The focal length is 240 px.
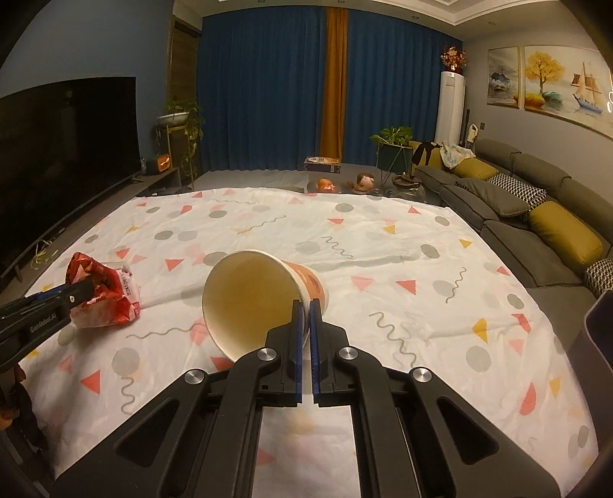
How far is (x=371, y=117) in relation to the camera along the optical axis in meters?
2.623

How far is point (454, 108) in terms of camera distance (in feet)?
7.014

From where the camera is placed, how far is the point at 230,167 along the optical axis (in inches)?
118.42

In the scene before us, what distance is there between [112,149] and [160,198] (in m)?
1.346

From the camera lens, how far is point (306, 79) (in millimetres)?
2380

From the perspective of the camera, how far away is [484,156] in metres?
1.853

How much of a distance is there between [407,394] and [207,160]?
3.448m

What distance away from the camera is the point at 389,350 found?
6.79 inches

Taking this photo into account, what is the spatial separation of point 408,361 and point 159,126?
232.8cm

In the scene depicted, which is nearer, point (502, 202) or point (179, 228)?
point (179, 228)

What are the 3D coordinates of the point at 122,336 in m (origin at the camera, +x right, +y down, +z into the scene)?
(-0.169, 0.080, 0.161)

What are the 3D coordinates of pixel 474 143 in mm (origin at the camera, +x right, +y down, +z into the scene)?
(2069, -1305, 2134)

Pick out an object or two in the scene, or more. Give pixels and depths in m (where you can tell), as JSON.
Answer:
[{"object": "grey sofa", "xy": [520, 246]}, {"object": "orange paper cup", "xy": [249, 299], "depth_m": 0.145}]

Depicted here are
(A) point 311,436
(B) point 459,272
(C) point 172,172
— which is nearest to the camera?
(A) point 311,436

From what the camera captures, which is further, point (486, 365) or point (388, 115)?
point (388, 115)

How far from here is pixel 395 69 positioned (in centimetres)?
222.6

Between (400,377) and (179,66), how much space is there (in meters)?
3.167

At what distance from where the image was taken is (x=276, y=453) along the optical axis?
0.340 ft
